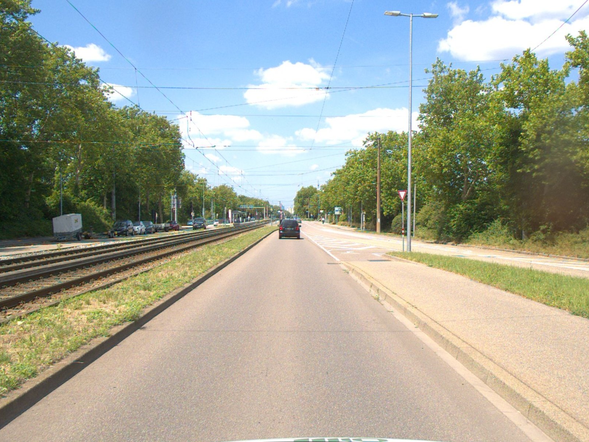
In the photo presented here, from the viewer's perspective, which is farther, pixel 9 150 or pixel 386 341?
pixel 9 150

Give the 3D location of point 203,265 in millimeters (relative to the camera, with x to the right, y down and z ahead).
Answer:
(-2580, 1201, 17000)

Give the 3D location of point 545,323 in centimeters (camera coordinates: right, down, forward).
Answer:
(325, 126, 764)

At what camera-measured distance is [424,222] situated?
2244 inches

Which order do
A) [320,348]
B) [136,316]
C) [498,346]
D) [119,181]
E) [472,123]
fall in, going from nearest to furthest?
1. [498,346]
2. [320,348]
3. [136,316]
4. [472,123]
5. [119,181]

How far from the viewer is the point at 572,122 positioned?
33.3m

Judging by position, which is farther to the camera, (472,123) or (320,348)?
(472,123)

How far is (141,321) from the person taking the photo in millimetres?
8478

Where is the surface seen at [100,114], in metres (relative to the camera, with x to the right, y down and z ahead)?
(-17.12, -8.94, 52.84)

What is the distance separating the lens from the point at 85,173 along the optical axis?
7861cm

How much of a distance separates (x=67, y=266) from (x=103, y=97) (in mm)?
48213

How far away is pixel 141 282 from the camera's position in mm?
12942

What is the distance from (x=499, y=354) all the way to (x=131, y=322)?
4692mm

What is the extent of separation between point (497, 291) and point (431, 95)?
36.7 m

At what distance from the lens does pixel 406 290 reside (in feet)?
38.5

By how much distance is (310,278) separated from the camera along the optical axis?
15650 mm

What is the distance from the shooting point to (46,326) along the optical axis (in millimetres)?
7532

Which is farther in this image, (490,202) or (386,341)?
(490,202)

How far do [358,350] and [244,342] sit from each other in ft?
4.64

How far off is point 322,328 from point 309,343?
100 cm

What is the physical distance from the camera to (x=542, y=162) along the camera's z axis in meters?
34.0

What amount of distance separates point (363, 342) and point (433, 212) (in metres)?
50.0

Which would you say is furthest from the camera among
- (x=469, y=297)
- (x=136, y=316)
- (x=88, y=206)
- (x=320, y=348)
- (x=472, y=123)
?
(x=88, y=206)
